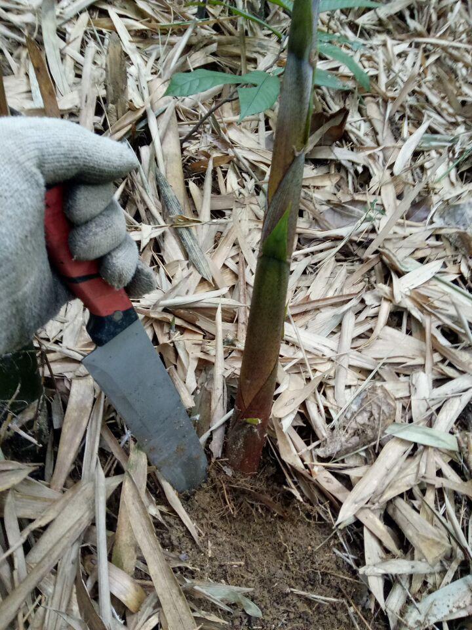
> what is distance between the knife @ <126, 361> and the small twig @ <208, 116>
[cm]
31.1 centimeters
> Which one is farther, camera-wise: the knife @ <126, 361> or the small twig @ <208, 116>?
The small twig
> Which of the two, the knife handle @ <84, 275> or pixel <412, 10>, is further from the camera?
Pixel <412, 10>
